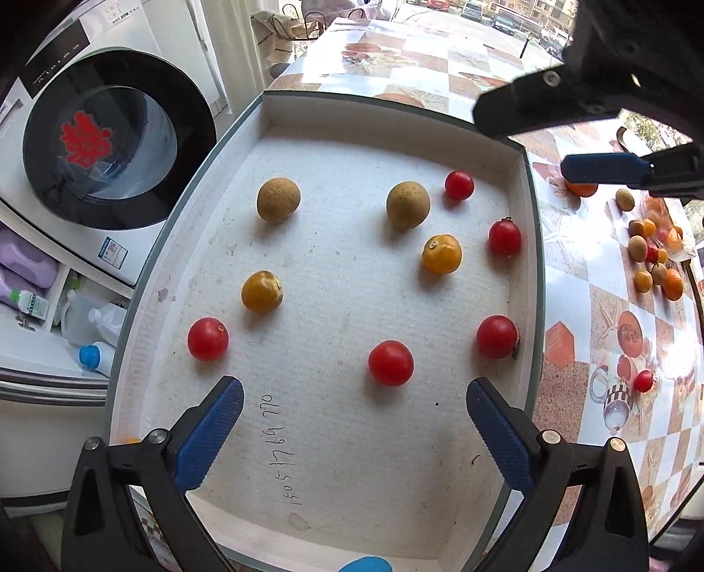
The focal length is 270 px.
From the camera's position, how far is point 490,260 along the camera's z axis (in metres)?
0.16

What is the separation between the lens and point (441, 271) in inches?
5.51

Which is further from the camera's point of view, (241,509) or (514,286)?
(514,286)

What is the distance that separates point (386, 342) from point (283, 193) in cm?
9.8

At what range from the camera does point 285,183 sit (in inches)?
5.63

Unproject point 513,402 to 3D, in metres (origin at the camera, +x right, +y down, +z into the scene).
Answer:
(0.081, 0.052, 0.115)

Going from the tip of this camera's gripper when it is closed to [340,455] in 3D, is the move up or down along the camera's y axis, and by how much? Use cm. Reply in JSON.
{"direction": "down", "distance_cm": 4.4}

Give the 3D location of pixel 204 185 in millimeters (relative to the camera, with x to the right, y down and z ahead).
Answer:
(-98, -75, 146)

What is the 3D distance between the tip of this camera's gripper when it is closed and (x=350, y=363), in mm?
6

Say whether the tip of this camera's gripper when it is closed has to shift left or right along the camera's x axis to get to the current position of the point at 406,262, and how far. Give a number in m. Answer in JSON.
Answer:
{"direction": "right", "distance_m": 0.030}

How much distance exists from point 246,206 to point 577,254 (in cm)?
25.7

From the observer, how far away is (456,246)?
0.14m

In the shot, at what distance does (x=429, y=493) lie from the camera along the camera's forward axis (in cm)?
11.7

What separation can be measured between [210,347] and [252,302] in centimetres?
3.2

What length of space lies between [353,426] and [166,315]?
0.434ft

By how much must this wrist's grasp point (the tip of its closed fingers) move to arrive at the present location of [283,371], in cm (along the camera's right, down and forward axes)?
(-3.7, 0.2, 0.4)

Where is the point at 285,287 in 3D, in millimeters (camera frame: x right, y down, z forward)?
(-39, -8, 148)

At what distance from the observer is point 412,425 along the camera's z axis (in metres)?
0.13

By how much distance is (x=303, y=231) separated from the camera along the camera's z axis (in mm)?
158

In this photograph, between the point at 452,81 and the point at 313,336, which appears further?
the point at 452,81

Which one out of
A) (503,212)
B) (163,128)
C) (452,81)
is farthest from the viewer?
(163,128)

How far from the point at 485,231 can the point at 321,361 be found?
13.4cm

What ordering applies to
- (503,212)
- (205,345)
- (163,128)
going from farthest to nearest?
1. (163,128)
2. (503,212)
3. (205,345)

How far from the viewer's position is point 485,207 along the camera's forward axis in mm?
170

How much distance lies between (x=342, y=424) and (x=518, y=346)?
0.10 meters

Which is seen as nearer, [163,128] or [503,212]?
[503,212]

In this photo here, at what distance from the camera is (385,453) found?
123 millimetres
